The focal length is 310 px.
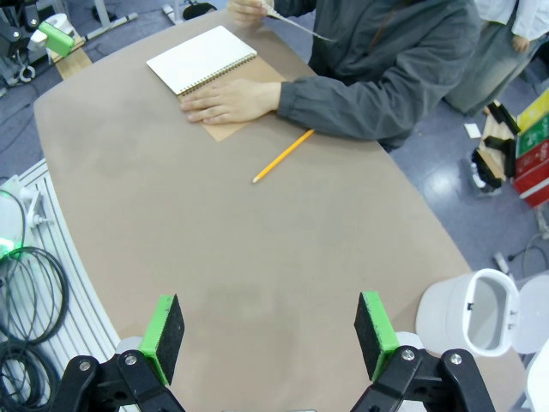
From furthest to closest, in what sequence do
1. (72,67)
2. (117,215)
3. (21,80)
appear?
(21,80) → (72,67) → (117,215)

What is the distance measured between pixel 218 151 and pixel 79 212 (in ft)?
0.918

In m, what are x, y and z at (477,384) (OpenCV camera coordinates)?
(0.062, 0.052, 0.070)

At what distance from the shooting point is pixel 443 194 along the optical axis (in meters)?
1.658

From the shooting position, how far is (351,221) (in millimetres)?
537

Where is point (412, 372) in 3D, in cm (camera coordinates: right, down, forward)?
(4.2, 4.8, 8.0)

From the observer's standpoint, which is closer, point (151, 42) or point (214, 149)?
point (214, 149)

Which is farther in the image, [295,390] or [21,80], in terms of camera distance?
[21,80]

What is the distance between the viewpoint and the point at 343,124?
1.791ft

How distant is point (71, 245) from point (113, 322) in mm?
276

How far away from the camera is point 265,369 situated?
439 mm

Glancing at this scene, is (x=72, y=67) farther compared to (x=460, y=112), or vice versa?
(x=460, y=112)

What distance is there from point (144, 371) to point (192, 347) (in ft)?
1.302

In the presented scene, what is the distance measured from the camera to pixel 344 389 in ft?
1.439

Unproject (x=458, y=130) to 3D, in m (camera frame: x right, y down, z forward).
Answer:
(1.277, -0.565, 1.851)

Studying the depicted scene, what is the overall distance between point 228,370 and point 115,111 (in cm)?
53.3

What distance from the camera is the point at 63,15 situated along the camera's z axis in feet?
4.153

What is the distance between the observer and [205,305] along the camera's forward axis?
0.463 metres

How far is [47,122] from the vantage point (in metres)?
0.535

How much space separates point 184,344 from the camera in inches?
17.22

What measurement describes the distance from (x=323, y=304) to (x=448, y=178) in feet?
5.276

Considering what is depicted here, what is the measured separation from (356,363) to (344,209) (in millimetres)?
267

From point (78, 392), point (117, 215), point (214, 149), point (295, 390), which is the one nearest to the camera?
point (78, 392)
